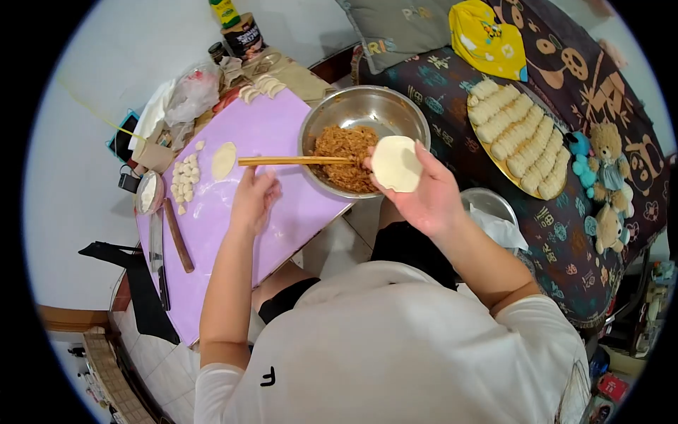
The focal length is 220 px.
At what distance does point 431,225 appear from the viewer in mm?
262

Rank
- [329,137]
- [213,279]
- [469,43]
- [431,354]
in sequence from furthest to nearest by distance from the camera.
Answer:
[469,43] → [329,137] → [213,279] → [431,354]

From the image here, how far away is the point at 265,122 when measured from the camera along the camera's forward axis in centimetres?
50.4

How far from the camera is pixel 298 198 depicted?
0.444m

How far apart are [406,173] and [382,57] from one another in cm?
57.1

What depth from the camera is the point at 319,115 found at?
1.384 ft

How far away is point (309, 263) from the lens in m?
0.936

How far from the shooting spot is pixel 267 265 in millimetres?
415

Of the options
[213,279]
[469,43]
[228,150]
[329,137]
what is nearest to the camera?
[213,279]

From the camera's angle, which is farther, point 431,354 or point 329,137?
point 329,137

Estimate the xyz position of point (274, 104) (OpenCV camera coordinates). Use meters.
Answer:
(-0.219, -0.294, 0.515)

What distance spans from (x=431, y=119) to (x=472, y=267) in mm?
550

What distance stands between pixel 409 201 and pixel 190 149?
2.085 feet

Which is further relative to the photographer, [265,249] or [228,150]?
[228,150]

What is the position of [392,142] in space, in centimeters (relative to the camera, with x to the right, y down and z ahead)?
(5.4, -9.9, 29.6)

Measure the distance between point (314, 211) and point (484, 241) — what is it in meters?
0.313

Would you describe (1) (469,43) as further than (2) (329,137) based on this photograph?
Yes

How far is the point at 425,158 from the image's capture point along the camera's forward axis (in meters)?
0.244

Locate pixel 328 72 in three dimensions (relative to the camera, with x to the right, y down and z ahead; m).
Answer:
(-0.142, -0.781, 1.033)

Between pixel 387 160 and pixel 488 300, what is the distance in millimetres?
281

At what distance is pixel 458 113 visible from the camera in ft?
1.827

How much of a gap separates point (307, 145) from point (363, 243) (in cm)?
61.6

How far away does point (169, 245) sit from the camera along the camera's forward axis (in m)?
0.450
